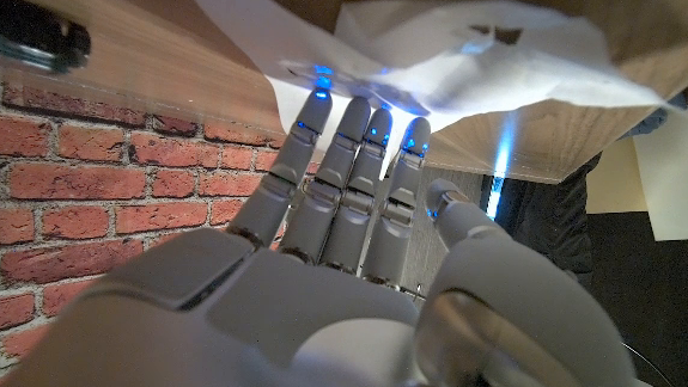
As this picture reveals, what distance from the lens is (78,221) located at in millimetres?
541

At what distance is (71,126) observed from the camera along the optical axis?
51.8 centimetres

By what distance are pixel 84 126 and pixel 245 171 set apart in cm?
33.7

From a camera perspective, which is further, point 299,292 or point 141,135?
point 141,135

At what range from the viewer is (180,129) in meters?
0.65

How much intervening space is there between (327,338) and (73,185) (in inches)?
27.18

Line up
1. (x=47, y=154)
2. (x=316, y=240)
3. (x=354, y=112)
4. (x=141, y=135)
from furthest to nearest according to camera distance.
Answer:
(x=141, y=135) > (x=47, y=154) > (x=354, y=112) > (x=316, y=240)

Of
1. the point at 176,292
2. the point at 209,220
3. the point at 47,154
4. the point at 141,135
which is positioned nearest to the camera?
the point at 176,292

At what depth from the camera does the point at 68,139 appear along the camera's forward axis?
51.8cm

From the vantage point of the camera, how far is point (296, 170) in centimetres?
11.8

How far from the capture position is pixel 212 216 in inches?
29.14

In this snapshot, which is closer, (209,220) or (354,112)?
(354,112)

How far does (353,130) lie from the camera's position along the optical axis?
0.13 meters

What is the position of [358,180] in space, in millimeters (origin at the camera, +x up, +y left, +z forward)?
(5, -7, 120)

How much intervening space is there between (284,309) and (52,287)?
2.358 feet

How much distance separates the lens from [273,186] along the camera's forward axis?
0.11 metres

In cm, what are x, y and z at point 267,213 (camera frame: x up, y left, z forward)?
(-0.7, 2.9, 10.2)

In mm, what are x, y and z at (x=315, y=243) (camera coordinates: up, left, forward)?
(-18, 11, 105)

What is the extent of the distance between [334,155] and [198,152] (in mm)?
676

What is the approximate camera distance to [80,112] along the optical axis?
0.53 metres

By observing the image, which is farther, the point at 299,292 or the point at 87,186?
the point at 87,186

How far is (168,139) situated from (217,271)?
2.271 feet

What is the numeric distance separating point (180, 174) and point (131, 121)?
0.14 meters
